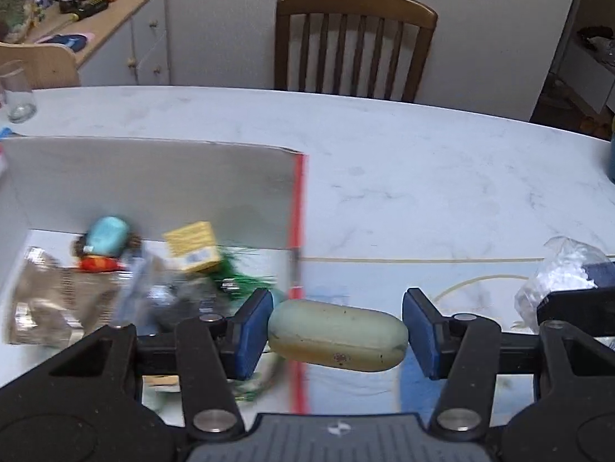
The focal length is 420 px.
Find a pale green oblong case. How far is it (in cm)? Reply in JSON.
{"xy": [338, 335], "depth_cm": 13.8}
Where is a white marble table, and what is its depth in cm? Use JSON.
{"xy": [454, 183], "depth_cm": 48.4}
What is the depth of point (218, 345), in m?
0.100
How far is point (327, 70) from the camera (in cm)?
121.0
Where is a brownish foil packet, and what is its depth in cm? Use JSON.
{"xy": [58, 301], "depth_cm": 22.9}
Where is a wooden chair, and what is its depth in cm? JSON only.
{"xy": [354, 41], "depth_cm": 116.6}
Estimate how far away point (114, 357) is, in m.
0.078
